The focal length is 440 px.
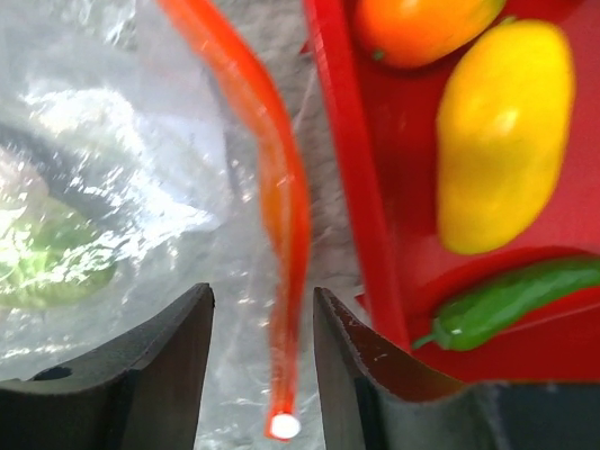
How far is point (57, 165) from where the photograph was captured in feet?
0.789

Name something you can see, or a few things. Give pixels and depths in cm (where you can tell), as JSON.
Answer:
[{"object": "green chili", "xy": [518, 303], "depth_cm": 26.3}, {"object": "white slider", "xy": [283, 425], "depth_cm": 22.2}, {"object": "clear zip-top bag", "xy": [90, 140]}, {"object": "white-green cauliflower", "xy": [11, 253], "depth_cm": 24.4}, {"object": "red tray", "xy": [354, 173], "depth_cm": 18.8}]

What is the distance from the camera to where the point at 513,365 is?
0.862 ft

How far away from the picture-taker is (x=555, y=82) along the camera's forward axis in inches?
8.52

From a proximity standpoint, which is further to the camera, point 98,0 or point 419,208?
point 419,208

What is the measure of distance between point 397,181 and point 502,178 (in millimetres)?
61

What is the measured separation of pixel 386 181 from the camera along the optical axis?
0.872 ft

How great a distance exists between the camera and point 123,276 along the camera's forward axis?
256 millimetres

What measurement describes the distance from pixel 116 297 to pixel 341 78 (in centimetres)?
18.0

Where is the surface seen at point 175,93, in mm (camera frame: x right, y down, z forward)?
(-69, -73, 244)

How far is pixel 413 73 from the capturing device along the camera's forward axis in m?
0.258

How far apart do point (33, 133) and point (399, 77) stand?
0.678 feet

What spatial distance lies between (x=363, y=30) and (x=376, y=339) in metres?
0.168

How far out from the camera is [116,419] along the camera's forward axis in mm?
61

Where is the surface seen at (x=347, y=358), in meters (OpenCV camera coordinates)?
(0.009, 0.026, 0.086)

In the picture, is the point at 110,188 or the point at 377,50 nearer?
the point at 377,50

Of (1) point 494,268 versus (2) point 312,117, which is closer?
(2) point 312,117

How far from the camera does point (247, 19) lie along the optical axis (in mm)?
244
